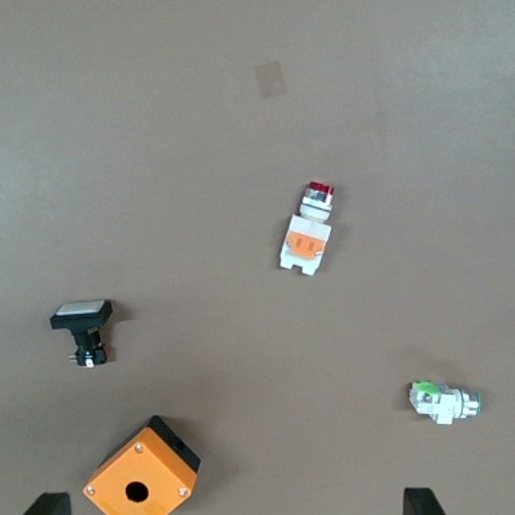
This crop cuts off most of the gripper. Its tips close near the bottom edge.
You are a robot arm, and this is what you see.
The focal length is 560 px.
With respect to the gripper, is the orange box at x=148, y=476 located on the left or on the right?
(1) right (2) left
2
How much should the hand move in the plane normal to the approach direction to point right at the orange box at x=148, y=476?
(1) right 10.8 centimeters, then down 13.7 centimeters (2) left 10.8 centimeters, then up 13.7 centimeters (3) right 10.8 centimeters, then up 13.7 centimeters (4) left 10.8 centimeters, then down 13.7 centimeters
4
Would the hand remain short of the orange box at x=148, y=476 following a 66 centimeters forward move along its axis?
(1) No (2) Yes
1
